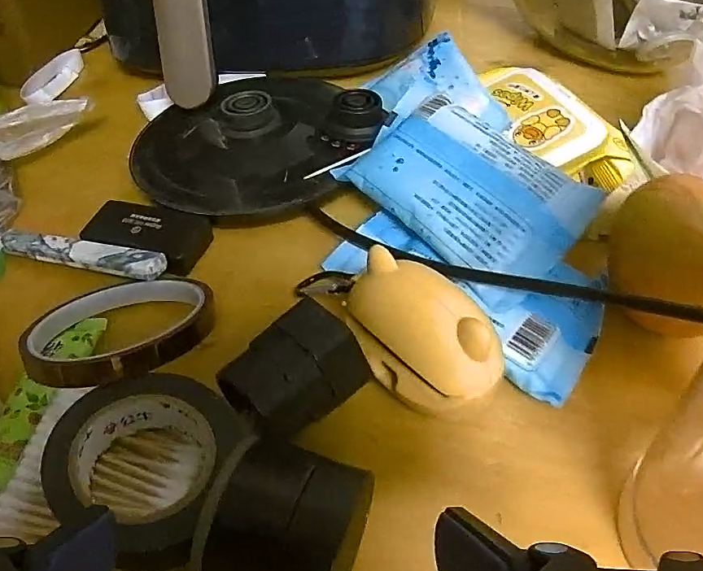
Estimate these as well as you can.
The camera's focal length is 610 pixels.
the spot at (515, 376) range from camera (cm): 24
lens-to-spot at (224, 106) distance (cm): 34
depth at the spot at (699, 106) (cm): 31
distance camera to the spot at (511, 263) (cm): 26
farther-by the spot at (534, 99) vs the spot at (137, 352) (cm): 11
